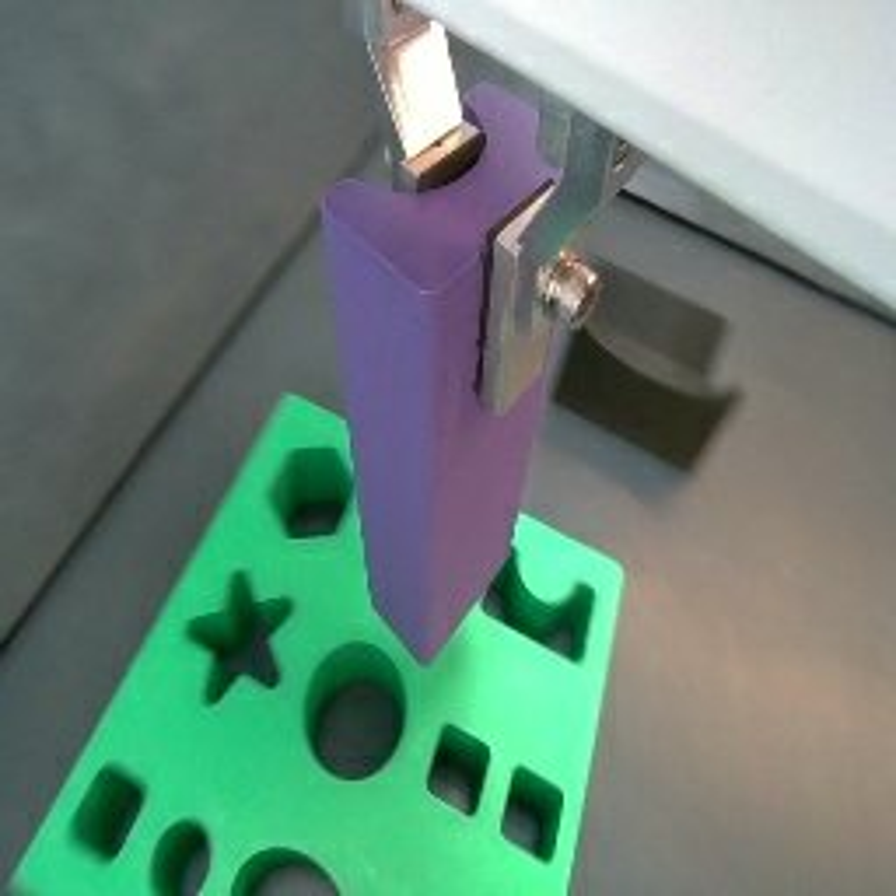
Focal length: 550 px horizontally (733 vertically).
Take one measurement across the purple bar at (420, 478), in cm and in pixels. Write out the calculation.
Actual span: about 14.9 cm
Opposite edges: (410, 648), (439, 190)
Span in pixels = sqrt((439 - 410)^2 + (648 - 190)^2) = 459 px
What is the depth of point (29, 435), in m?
0.323
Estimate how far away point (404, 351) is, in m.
0.134
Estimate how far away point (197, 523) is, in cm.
36.9
